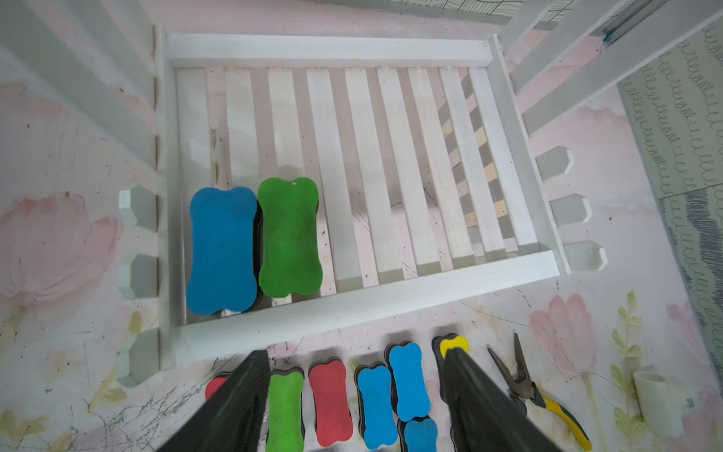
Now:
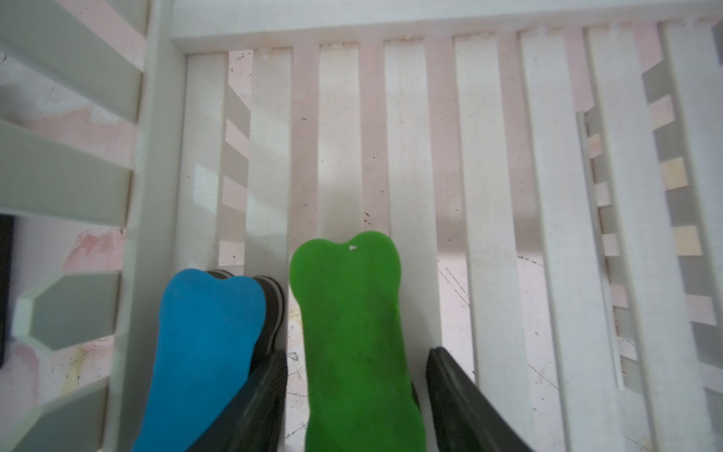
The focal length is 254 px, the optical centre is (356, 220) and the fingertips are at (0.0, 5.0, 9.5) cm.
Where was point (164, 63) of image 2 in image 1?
[167, 72]
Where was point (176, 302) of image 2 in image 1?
[199, 206]
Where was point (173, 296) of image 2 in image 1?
[196, 203]
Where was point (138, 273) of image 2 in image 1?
[168, 195]
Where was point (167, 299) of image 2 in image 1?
[193, 205]
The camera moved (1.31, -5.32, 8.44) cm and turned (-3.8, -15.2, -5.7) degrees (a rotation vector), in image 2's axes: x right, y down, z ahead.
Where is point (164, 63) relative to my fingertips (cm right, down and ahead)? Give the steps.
In image 1: (167, 72)
Lens distortion: small
Without the rotation = (167, 72) rotated by (3.8, 15.2, 5.7) degrees = (265, 57)
Parallax in x = 265 - 164 = 101 px
Pixels from centre = 265 - 356 = -91 px
Depth = (focal length · move right - pixels from centre · move ahead) / parallax = (254 · 1.31 - (-91) · 8.44) / 101 = (332.74 - (-768.04)) / 101 = 1100.78 / 101 = 10.9 cm
Right of the camera ≈ -8.3 cm
Down from the camera ≈ -6.3 cm
From the fingertips = (right, down, depth) - fingertips = (-8.3, -6.3, 10.9) - (0.0, 5.0, 9.5) = (-8.3, -11.3, 1.4) cm
Would closing now pinch that exact spot? no
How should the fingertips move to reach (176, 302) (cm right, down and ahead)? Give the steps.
In image 1: (199, 206)
Lens distortion: small
Without the rotation = (199, 206) rotated by (3.8, 15.2, 5.7) degrees = (282, 181)
Parallax in y = 181 - 302 = -121 px
Pixels from centre = 181 - 220 = -39 px
Depth = (focal length · move down - pixels from centre · move ahead) / parallax = (254 · (-5.32) - (-39) · 8.44) / (-121) = (-1351.28 - (-329.16)) / (-121) = -1022.12 / (-121) = 8.4 cm
Right of the camera = (x - centre x) · depth / focal length = (176 - 356) · 8.4 / 254 = -6.0 cm
Down from the camera = (y - centre y) · depth / focal length = (302 - 220) · 8.4 / 254 = 2.7 cm
From the fingertips = (right, down, depth) - fingertips = (-6.0, 2.7, 8.4) - (0.0, 5.0, 9.5) = (-6.0, -2.3, -1.1) cm
Would closing now pinch that exact spot? no
